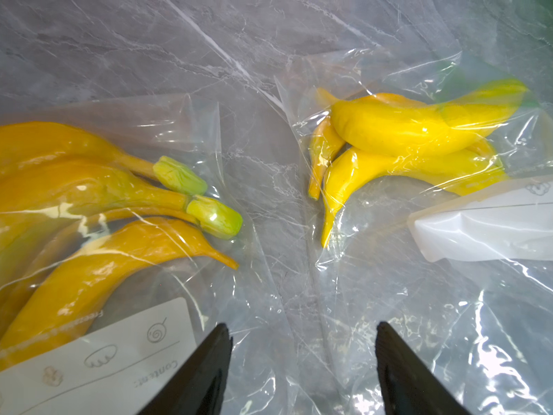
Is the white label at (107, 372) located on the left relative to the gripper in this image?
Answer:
yes
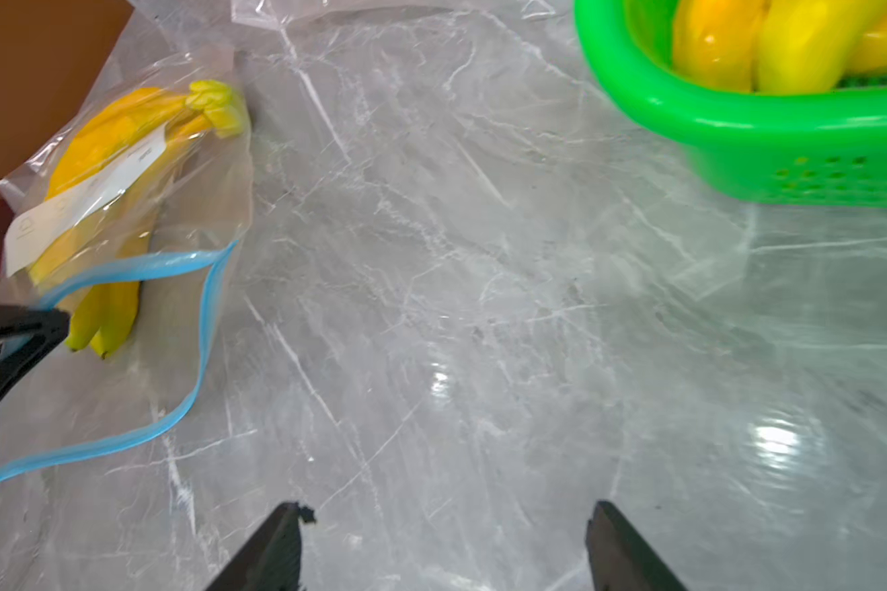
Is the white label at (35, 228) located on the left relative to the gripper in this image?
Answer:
yes
